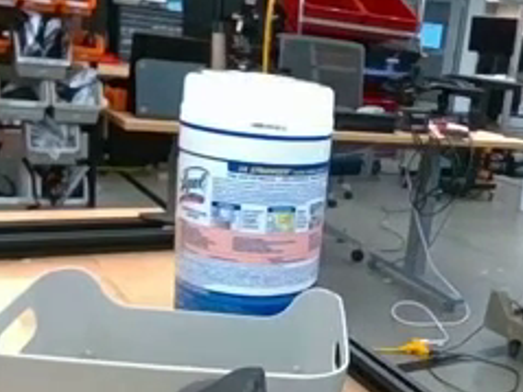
[INFO] the white tub aperture needed: 10.8 centimetres
[INFO] the white tub depth: 49.1 centimetres
[INFO] length (the white tub): 17.0 centimetres
